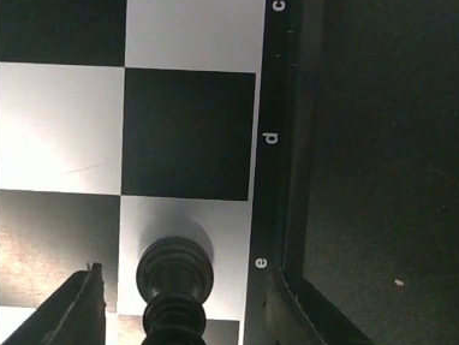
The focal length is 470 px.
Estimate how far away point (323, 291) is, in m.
0.14
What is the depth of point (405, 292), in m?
0.14
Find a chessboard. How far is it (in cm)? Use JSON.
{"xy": [27, 17], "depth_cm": 11.3}
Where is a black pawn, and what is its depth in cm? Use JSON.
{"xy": [173, 278], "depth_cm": 10.7}
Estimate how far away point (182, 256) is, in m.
0.11
